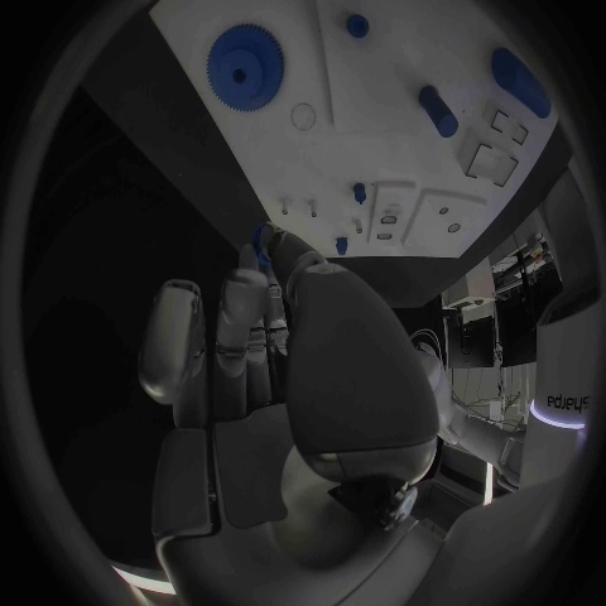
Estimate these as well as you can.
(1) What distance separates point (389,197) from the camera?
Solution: It's 185 mm away.
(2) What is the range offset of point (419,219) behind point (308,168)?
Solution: by 29 mm
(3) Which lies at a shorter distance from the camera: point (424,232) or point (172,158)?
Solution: Going with point (172,158).
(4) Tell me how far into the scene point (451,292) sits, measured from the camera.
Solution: Roughly 1170 mm from the viewpoint.
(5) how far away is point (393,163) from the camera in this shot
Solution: The depth is 150 mm.
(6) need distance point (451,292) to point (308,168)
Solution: Around 1698 mm.
